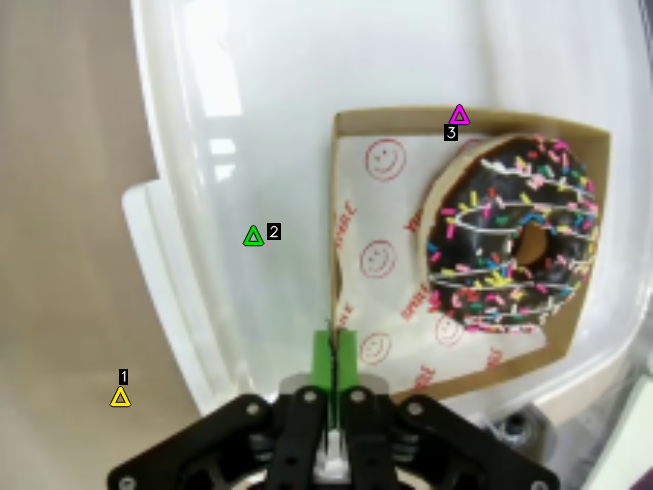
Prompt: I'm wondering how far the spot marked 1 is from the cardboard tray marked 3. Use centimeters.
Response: 21.9 cm

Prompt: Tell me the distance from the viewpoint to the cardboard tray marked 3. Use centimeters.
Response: 13.4 cm

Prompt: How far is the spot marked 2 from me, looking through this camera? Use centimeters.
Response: 15.1 cm

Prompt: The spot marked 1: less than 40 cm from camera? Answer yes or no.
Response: yes

